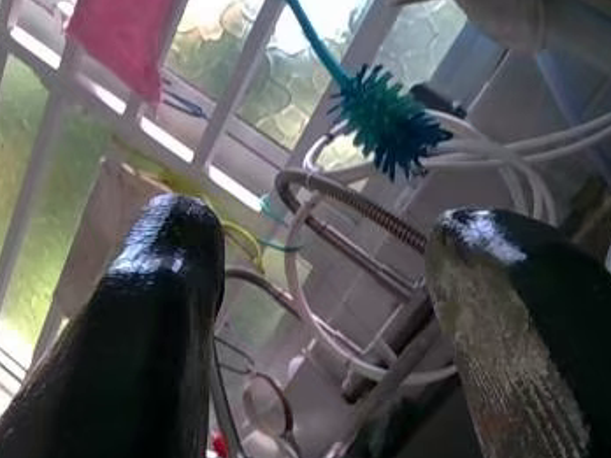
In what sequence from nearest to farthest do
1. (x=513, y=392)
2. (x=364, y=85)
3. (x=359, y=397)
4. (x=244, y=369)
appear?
1. (x=513, y=392)
2. (x=364, y=85)
3. (x=359, y=397)
4. (x=244, y=369)

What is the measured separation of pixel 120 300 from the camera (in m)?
0.068

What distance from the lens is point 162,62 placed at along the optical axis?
0.765m

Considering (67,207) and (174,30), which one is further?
(67,207)

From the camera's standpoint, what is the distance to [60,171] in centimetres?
90.8

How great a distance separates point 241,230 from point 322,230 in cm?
11.1

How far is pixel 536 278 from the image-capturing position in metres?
0.071

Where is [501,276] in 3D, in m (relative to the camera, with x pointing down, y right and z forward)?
(0.005, 0.021, 0.074)

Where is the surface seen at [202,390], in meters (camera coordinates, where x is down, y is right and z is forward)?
(0.017, -0.011, 0.074)

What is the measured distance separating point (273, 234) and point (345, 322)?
12.3cm

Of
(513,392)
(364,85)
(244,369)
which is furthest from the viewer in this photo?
(244,369)

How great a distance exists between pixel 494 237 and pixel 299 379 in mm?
729

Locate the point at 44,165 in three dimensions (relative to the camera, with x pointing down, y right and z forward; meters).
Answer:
(-0.084, -0.345, 0.901)

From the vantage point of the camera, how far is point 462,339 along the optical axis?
90 millimetres

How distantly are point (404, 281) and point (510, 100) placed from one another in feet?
0.632

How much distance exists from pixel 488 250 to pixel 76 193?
896 mm

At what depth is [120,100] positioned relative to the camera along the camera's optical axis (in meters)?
0.810

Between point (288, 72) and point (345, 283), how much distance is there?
236 millimetres

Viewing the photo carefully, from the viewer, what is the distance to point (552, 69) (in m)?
0.554

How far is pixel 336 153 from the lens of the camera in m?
0.708

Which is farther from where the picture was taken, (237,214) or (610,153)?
(237,214)

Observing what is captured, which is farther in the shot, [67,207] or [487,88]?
[67,207]

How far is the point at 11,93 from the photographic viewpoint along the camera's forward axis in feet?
2.920
